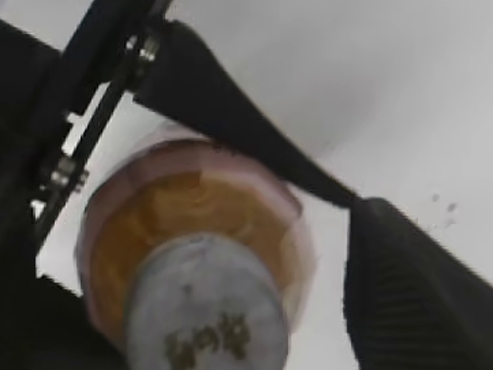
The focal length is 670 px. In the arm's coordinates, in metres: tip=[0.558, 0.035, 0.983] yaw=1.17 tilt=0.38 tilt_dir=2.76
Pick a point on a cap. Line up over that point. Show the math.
Cap: at (209, 343)
Going straight down, the gripper lands at: (196, 252)
Error right in the picture ≈ 0.003 m
Error up in the picture ≈ -0.014 m
Picture right, in the arm's axes = (cos(yaw), sin(yaw)) = (cos(1.17), sin(1.17)) = (0.390, 0.921)
Picture up, in the arm's axes = (-sin(yaw), cos(yaw)) = (-0.921, 0.390)
Move = error right × picture right + error up × picture up = 0.003 × (0.390, 0.921) + (-0.014) × (-0.921, 0.390) = (0.014, -0.003) m
New position = tip + move = (0.558, 0.035) + (0.014, -0.003) = (0.572, 0.032) m
Length of the move = √(0.014² + (-0.003)²) = 0.014 m
Lined up already (within 0.02 m)? 0.014 < 0.02, so yes
